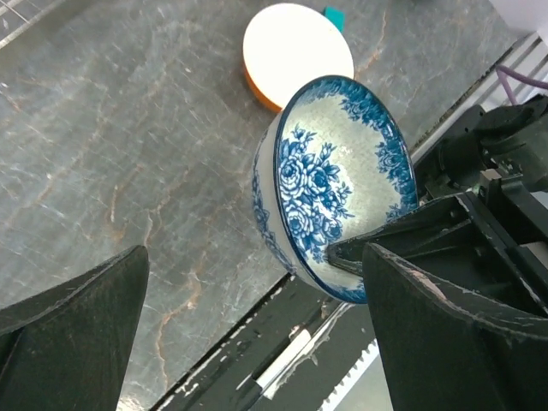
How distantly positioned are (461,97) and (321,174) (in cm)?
38.2

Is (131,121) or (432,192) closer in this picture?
(131,121)

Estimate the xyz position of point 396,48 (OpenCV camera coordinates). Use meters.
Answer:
(0.158, -0.204, 0.486)

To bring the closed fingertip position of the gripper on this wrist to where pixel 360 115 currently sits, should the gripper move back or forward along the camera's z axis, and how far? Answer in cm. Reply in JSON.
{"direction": "forward", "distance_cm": 7.0}

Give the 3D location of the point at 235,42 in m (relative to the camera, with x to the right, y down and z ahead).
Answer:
(-0.043, -0.178, 0.403)

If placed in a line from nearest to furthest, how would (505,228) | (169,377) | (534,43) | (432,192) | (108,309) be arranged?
(108,309) → (505,228) → (169,377) → (432,192) → (534,43)

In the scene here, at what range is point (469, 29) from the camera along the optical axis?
21.40 inches

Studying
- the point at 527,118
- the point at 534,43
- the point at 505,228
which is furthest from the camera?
the point at 534,43

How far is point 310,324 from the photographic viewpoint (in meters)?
0.377

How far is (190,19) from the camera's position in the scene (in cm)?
38.7

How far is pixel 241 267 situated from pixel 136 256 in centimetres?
23.5

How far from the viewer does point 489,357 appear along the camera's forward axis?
69 millimetres

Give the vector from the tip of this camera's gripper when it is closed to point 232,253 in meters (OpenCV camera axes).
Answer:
(-0.033, 0.028, 0.213)

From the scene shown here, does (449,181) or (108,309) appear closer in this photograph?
(108,309)

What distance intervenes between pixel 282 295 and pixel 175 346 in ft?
0.368

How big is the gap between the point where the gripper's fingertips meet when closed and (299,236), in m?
0.076

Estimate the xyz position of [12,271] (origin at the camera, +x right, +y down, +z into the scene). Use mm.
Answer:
(-215, 55, 292)

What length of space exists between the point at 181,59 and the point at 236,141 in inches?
4.00

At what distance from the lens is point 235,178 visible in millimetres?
376

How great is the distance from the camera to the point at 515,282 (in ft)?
0.535

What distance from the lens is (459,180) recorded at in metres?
0.449

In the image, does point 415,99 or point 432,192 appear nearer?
point 432,192

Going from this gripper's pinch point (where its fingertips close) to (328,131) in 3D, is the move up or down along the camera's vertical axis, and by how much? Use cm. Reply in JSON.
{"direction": "up", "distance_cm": 6.4}

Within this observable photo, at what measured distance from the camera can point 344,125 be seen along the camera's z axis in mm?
225

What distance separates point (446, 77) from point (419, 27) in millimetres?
77

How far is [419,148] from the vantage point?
0.471 meters

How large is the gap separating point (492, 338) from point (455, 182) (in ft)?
1.411
